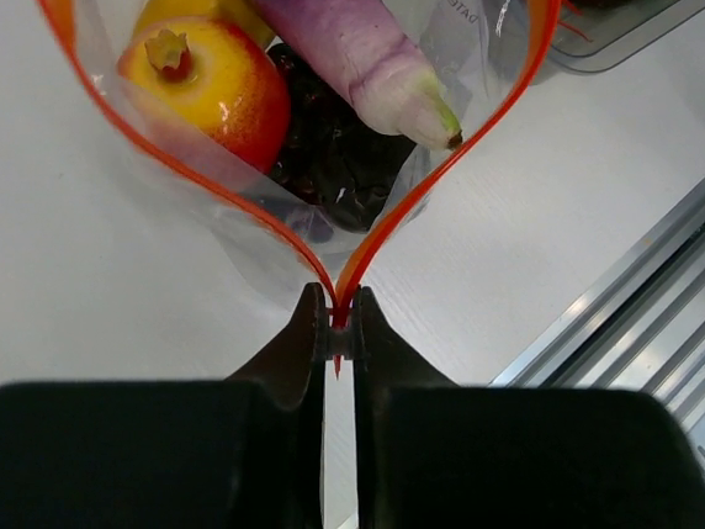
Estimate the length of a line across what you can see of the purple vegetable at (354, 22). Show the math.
Physical span ≈ 3.5 cm
Endpoints: (306, 60), (382, 2)
Apparent span = √((382 − 306)² + (60 − 2)²) = 96 px
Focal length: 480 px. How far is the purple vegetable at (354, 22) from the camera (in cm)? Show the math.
Distance = focal length × physical span / apparent span = 480 × 3.5 / 96 = 17.5 cm
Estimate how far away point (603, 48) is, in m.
0.304
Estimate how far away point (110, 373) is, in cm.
30.2
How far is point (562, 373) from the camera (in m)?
0.358
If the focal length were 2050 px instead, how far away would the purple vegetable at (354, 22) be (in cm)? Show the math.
Distance = focal length × physical span / apparent span = 2050 × 3.5 / 96 = 74.7 cm
